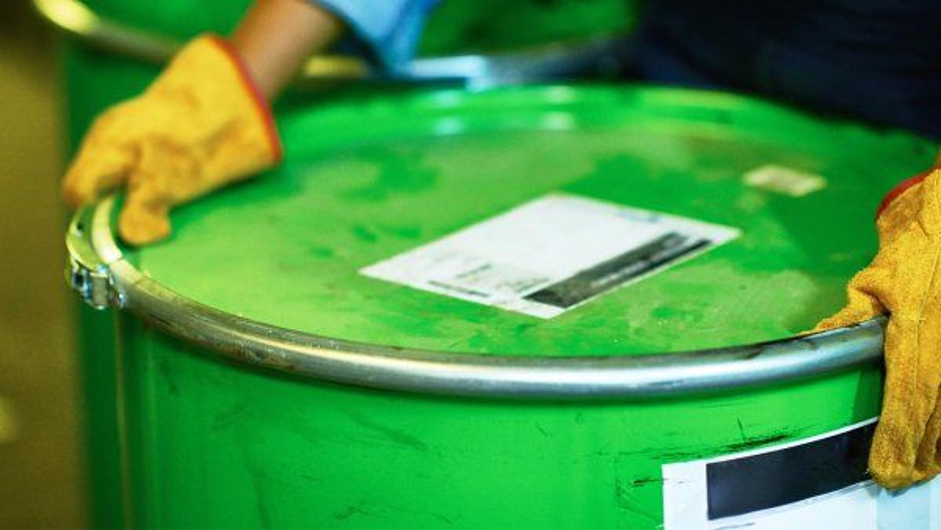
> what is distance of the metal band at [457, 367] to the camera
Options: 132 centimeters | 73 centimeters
132 centimeters
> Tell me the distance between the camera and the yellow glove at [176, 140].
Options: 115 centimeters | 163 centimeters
163 centimeters
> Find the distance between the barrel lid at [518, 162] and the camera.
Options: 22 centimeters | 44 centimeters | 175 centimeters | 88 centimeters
175 centimeters
